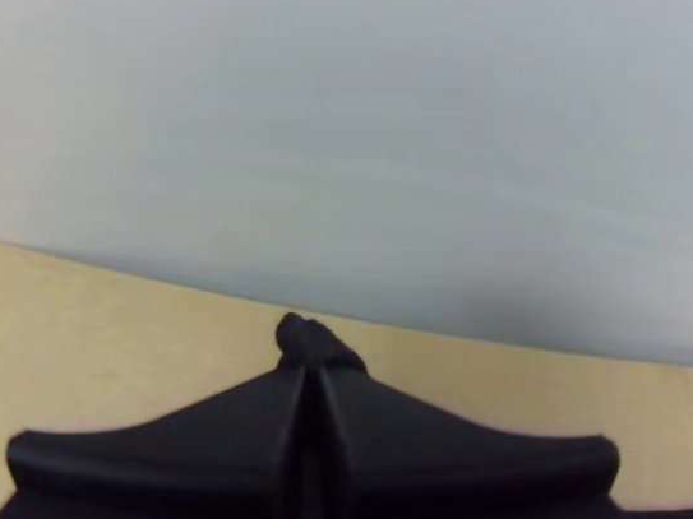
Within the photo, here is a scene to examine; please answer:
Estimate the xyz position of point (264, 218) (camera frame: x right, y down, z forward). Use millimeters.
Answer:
(-49, -25, 260)

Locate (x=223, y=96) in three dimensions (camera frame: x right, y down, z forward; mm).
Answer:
(-60, -82, 204)

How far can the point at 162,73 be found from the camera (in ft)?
0.636

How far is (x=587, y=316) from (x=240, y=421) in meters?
0.327

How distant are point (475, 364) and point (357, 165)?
15.2 centimetres

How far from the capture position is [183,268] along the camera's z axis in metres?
0.291

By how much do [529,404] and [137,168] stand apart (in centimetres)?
28.8

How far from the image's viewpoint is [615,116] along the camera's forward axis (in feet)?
0.655

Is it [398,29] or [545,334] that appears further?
[545,334]

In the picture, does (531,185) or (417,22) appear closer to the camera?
(417,22)

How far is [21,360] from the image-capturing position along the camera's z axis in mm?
221

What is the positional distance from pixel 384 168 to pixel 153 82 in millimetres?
131

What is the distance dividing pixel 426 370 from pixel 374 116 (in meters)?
0.158

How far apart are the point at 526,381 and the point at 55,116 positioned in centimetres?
34.4

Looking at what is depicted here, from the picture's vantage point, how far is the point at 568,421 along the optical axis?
0.257m

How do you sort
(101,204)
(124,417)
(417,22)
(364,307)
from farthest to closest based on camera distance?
(364,307)
(101,204)
(124,417)
(417,22)

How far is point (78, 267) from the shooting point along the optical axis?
279 millimetres

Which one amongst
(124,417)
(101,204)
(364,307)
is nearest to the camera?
(124,417)

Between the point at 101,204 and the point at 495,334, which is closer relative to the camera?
the point at 101,204

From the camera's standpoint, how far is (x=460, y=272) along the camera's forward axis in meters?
0.285

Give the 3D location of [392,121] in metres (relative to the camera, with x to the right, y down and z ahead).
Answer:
(0.024, -0.069, 0.214)

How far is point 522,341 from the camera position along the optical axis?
333 mm

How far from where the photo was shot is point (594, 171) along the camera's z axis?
8.89 inches
